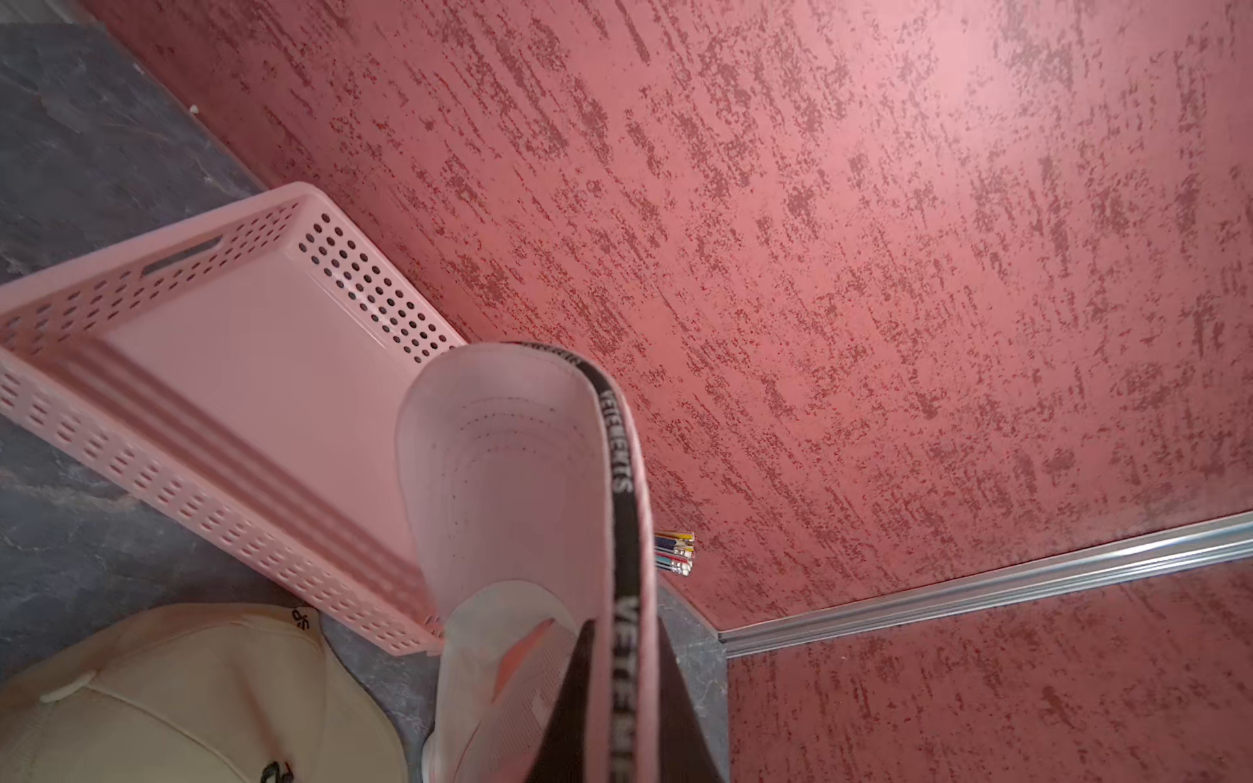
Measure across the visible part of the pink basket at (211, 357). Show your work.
True span ≈ 26.6 cm
Edge pixels: (184, 525), (362, 235)
Span in the image = √((362 - 184)² + (525 - 235)²) = 340 px
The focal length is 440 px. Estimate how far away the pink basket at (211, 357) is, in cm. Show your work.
Depth = focal length · true span / span in the image = 440 · 26.6 / 340 = 34.4 cm
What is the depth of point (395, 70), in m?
0.402
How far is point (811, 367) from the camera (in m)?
0.507
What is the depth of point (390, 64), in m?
0.399
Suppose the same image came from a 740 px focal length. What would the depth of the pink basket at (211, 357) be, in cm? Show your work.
Depth = focal length · true span / span in the image = 740 · 26.6 / 340 = 57.9 cm
